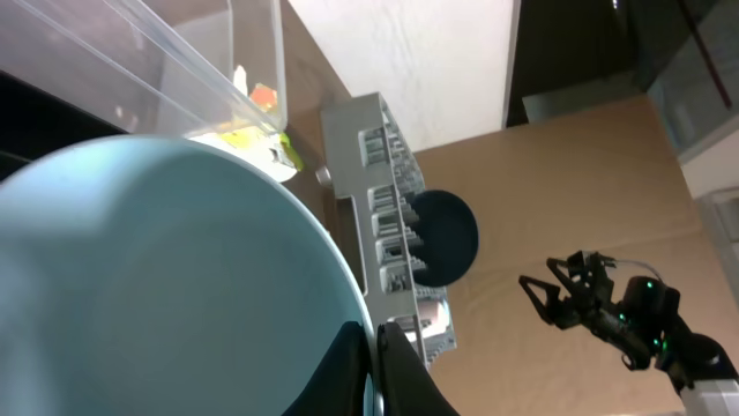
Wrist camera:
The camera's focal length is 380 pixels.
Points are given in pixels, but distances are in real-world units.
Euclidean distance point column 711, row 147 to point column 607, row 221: 67.5 cm
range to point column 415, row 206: 81.8 cm
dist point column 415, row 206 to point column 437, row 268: 14.2 cm
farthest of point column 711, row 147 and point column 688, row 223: point column 711, row 147
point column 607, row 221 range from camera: 101.4 cm
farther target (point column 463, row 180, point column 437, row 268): point column 463, row 180
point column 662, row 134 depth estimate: 101.5 cm
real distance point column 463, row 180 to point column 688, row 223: 58.5 cm
